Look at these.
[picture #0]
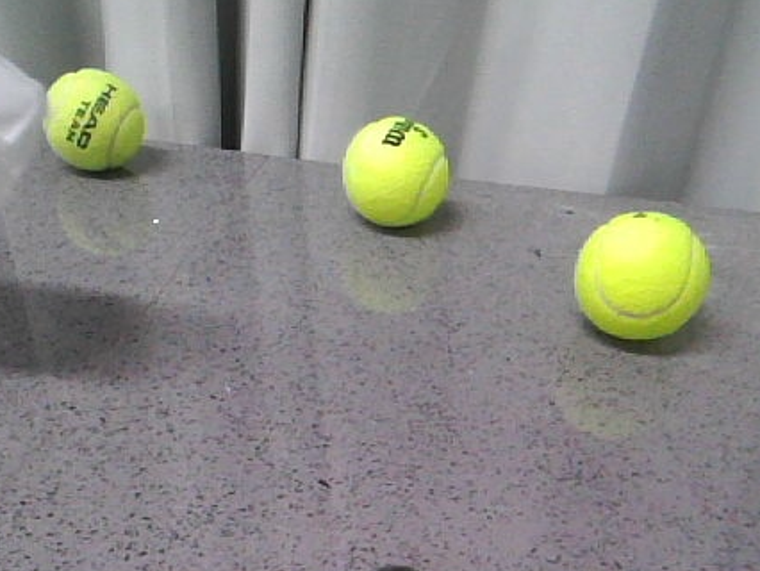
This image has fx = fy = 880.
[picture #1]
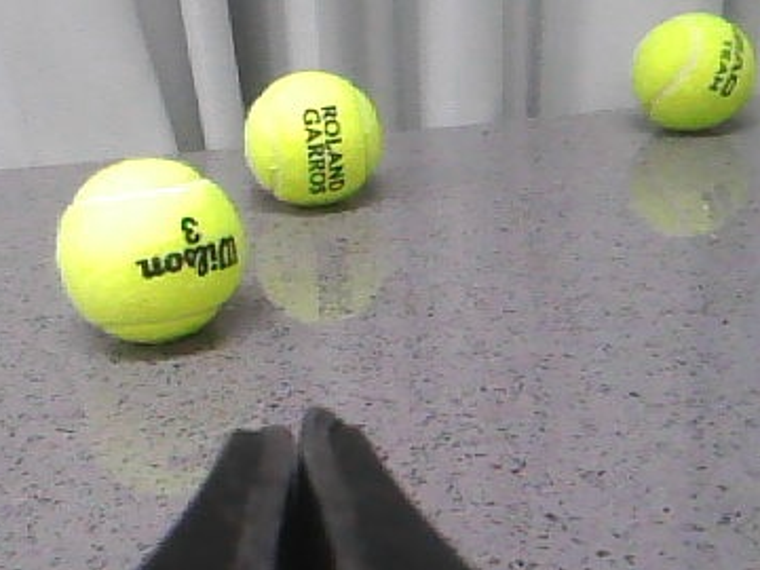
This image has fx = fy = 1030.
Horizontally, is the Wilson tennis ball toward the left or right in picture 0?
Right
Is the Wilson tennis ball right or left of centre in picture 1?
Left
